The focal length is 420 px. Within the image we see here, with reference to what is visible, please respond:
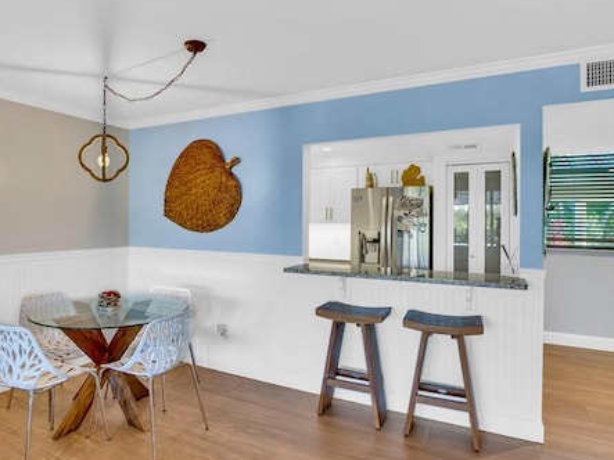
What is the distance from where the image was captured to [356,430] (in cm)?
281

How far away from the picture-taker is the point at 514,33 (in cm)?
239

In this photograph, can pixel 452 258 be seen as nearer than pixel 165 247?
No

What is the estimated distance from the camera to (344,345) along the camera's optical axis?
10.7ft

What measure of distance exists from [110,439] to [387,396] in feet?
6.16

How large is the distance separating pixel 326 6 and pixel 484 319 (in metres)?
2.13

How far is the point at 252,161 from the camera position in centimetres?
358

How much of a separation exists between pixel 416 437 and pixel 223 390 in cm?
144

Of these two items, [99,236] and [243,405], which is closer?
[243,405]

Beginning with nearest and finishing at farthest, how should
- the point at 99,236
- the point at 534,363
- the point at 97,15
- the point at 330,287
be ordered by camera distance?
1. the point at 97,15
2. the point at 534,363
3. the point at 330,287
4. the point at 99,236

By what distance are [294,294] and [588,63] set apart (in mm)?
2386

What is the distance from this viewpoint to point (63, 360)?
103 inches

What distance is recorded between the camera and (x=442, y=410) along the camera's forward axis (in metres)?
3.01

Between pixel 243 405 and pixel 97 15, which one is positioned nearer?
pixel 97 15

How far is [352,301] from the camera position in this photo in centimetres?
326

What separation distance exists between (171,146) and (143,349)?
2.23 meters

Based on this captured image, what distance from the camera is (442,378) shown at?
3.00 metres

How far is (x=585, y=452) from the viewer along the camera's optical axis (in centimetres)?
269

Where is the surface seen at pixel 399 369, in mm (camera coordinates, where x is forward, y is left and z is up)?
(3111, -635, -978)

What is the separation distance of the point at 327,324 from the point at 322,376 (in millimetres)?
394

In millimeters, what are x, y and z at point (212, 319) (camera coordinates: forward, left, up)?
(3802, 868, -816)

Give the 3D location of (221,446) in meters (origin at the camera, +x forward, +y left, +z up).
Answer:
(2.49, 0.52, -1.28)

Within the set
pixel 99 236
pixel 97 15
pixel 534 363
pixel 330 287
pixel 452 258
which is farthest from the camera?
pixel 452 258
